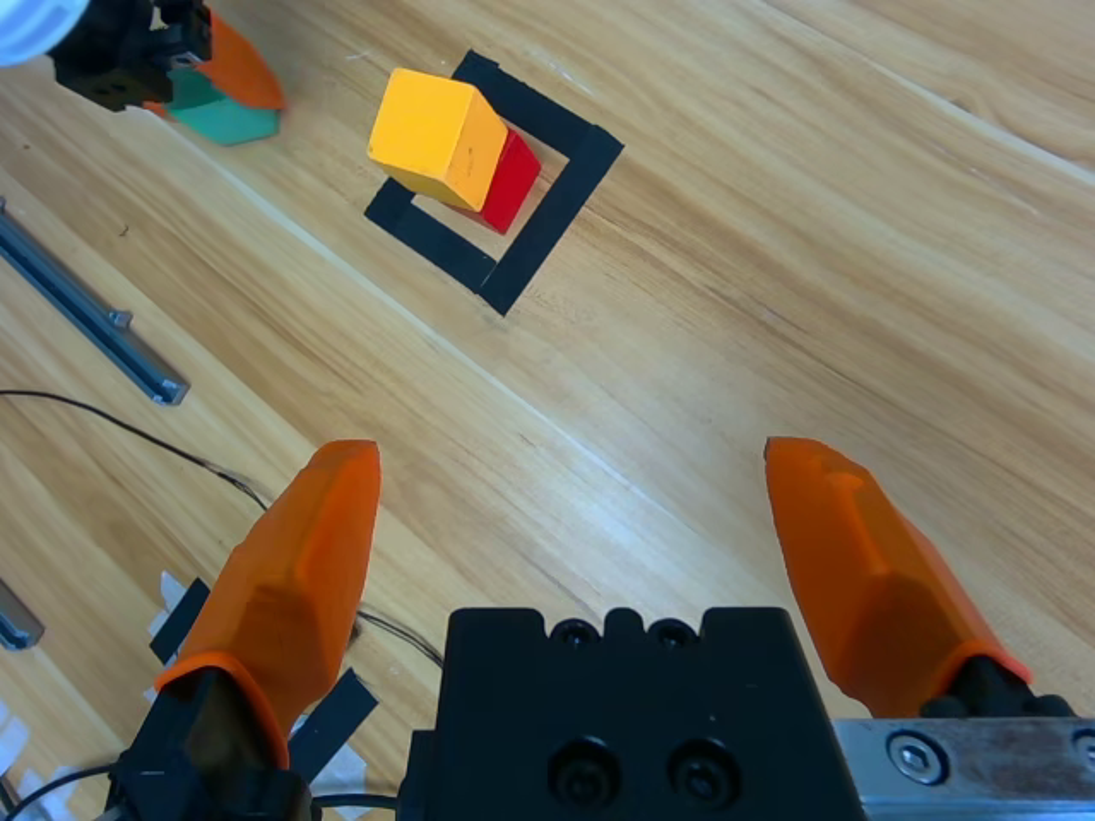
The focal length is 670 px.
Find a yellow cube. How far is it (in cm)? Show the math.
Pixel: (437, 139)
Edges: (377, 118), (502, 159)
Span in pixels = √((502 - 377)² + (159 - 118)²) = 132 px
Actual span ≈ 5.5 cm
Depth = focal length · actual span / span in pixels = 670 · 5.5 / 132 = 27.9 cm
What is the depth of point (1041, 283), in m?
0.28
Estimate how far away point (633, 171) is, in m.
0.33
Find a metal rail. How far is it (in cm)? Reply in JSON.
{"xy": [86, 308], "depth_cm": 39.9}
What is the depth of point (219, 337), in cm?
38.9
